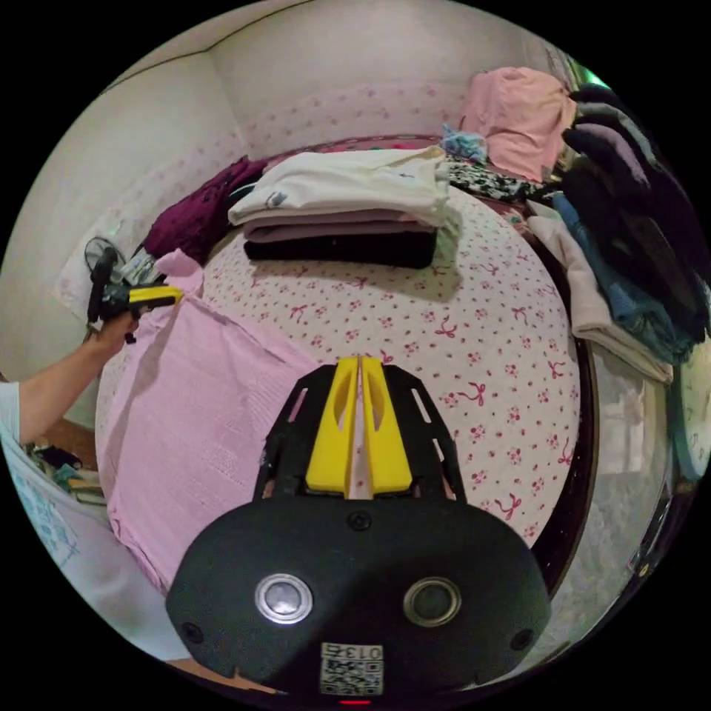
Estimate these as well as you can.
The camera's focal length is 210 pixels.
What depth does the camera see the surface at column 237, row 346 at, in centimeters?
Close to 29.7 cm.
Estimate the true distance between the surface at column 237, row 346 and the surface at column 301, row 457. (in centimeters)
Estimated: 29.2 cm.
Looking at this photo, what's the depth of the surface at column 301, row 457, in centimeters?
The camera is 6.6 cm from the surface at column 301, row 457.
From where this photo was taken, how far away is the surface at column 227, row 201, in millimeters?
The depth is 407 mm.
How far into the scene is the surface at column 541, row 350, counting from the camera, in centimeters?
The camera is 21.2 cm from the surface at column 541, row 350.
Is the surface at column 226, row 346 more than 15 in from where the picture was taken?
no
